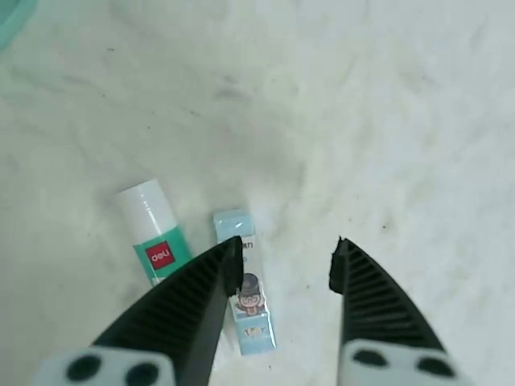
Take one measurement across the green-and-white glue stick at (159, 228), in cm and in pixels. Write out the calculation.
Real span: about 1.8 cm
Opposite edges: (134, 240), (175, 221)
Span in pixels = sqrt((175 - 134)^2 + (240 - 221)^2) = 45 px
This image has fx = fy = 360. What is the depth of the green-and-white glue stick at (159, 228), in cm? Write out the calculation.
Distance from the camera = focal length * real span / span in pixels = 360 * 1.8 / 45 = 14.4 cm
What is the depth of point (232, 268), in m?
0.122
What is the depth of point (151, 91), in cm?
15.3
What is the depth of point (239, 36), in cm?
15.4
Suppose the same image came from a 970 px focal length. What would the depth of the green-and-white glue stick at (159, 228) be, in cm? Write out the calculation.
Distance from the camera = focal length * real span / span in pixels = 970 * 1.8 / 45 = 38.8 cm
